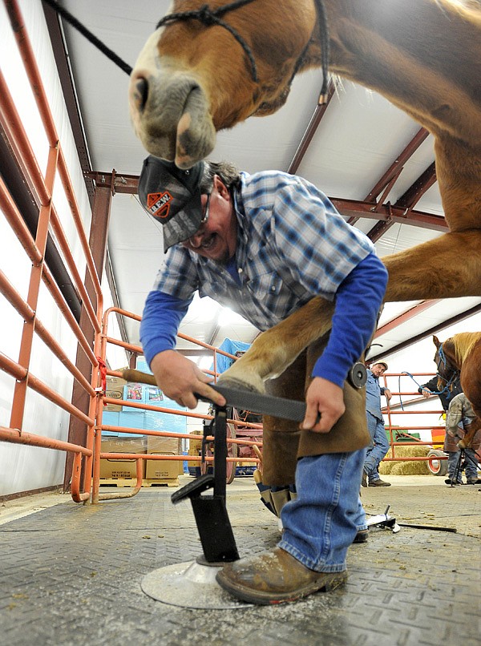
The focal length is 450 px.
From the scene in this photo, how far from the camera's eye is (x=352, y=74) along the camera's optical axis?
1460mm

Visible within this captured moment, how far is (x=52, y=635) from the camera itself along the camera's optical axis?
737 millimetres

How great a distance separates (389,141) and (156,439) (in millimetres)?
4494

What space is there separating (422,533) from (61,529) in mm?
1485

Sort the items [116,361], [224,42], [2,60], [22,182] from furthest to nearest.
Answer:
1. [116,361]
2. [22,182]
3. [2,60]
4. [224,42]

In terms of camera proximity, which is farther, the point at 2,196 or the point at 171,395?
the point at 2,196

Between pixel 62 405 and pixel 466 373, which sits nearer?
pixel 62 405

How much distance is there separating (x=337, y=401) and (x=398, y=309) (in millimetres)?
10647

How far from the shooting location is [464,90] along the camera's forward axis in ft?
4.89

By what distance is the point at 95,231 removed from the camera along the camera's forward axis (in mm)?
5547

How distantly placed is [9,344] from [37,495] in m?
1.51

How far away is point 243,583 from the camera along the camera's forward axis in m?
0.91

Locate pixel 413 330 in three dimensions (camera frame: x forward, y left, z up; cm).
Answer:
(1263, -481, -21)

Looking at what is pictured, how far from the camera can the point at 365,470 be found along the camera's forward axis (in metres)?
5.05

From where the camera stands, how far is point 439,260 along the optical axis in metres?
1.51

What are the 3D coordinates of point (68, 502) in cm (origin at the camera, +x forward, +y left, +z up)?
(333, 126, -131)

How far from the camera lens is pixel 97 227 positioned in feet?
18.2

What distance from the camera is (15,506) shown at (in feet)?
9.82

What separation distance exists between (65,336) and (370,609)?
4595mm

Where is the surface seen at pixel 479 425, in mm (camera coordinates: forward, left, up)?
(3836, -2024, -865)

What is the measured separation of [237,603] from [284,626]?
0.47ft

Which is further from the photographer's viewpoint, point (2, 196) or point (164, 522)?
point (164, 522)

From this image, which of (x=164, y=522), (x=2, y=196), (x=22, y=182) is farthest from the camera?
(x=22, y=182)
